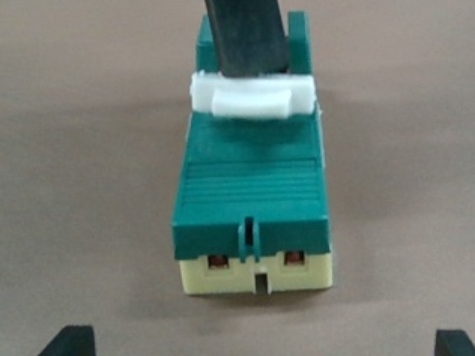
**Question:** Can you estimate how wide the white toggle at (251, 95) actually is? Answer in inches.
**Answer:** 0.5 inches

**Question:** What is the distance between the camera and the white toggle at (251, 95)? Answer in inches.
**Answer:** 7.1 inches

**Question:** What distance separates the white toggle at (251, 95) from the load switch at (254, 182)? Answer in inches.
**Answer:** 1.1 inches

